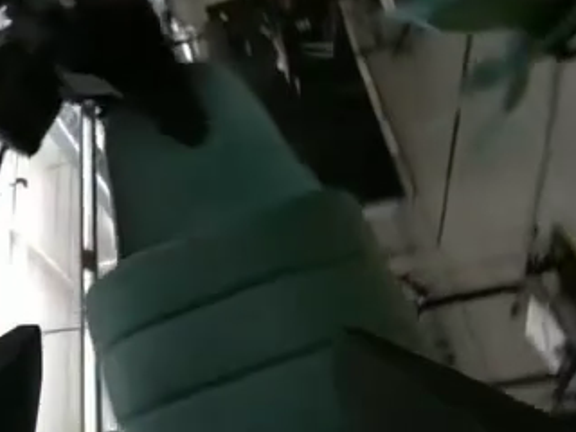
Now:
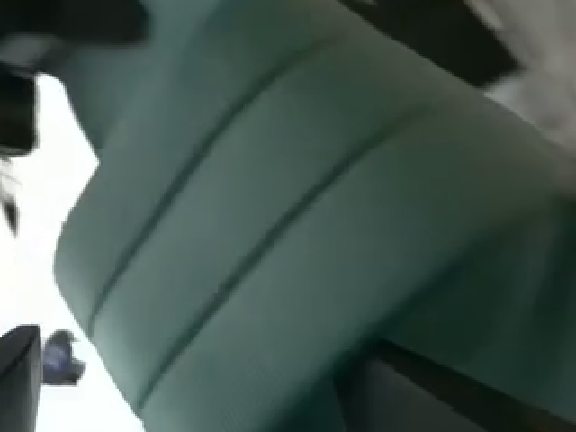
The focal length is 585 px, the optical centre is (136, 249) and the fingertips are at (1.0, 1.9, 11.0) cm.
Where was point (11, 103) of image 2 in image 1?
[34, 105]
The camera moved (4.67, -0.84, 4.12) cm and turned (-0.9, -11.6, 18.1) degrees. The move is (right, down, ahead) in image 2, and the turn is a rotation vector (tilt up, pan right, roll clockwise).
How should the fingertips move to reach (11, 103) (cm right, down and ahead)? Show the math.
Same point in image 1: (34, 105)
Lens distortion: small
Corrected for the turn = (34, 105) rotated by (0.9, 11.6, -18.1) degrees = (111, 118)
Shift in x = 111 - 11 = 100 px
Pixels from centre = 111 - 136 = -25 px
Depth = (focal length × move right - pixels from centre × move ahead) / shift = (585 × 4.67 - (-25) × 4.12) / 100 = (2731.95 - (-103)) / 100 = 2834.95 / 100 = 28.3 cm
Right of the camera = (x - centre x) × depth / focal length = (11 - 136) × 28.3 / 585 = -6.0 cm
Down from the camera = (y - centre y) × depth / focal length = (103 - 249) × 28.3 / 585 = -7.1 cm
From the fingertips = (right, down, depth) - fingertips = (-6.0, -7.1, 28.3) - (1.0, 1.9, 11.0) = (-7.0, -9.0, 17.3) cm
Is that point where the fingertips would close? no
